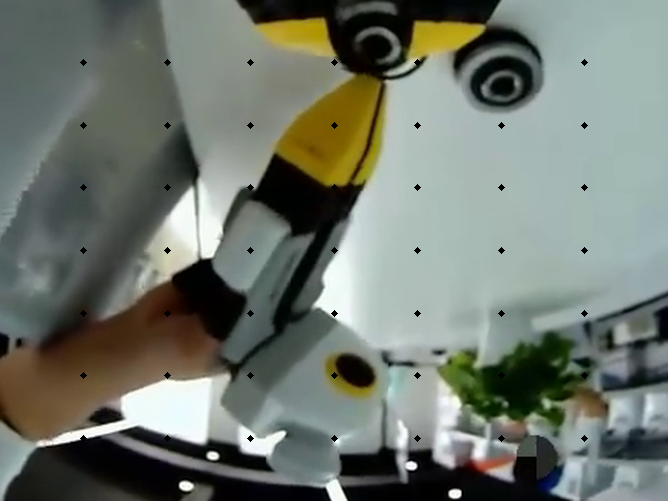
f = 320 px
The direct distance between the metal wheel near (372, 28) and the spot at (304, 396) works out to 0.155 metres.
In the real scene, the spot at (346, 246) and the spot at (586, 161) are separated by 0.258 metres, point to point.
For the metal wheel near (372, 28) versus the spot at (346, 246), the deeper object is the spot at (346, 246).
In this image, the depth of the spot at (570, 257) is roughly 0.356 metres.
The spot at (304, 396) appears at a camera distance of 0.136 metres.
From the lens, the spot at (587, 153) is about 0.169 metres away.
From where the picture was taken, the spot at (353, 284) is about 0.511 metres away.
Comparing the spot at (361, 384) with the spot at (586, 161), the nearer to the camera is the spot at (361, 384).
